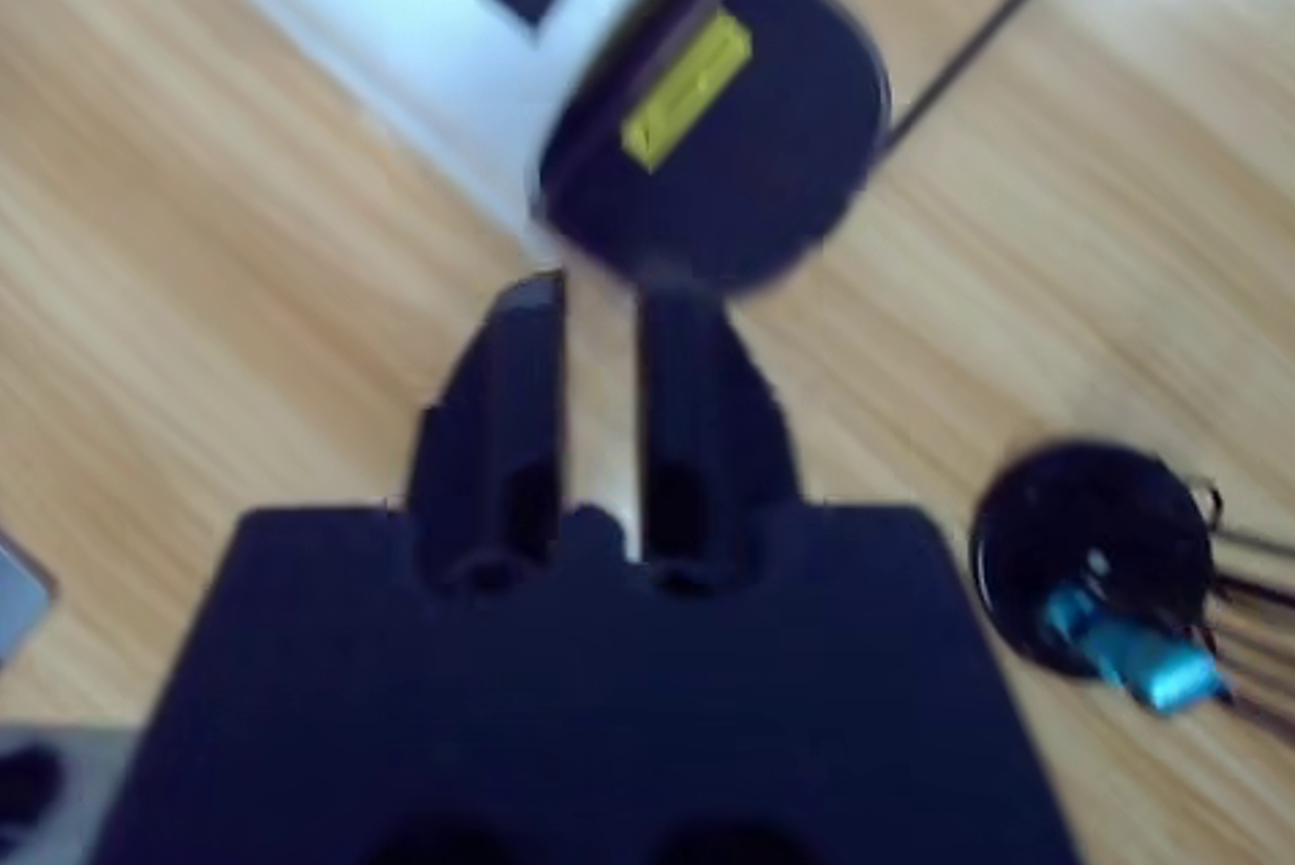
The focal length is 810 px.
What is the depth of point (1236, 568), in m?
0.383
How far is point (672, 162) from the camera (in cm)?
22.9
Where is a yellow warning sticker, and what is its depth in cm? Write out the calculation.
Location: (674, 107)
Edge pixels: (631, 157), (742, 26)
Size in the image = √((742 − 631)² + (157 − 26)²) = 172 px
Physical size ≈ 4.9 cm
Depth = focal length × physical size ÷ size in the image = 810 × 4.9 ÷ 172 = 23.1 cm
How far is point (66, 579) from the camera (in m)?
0.394
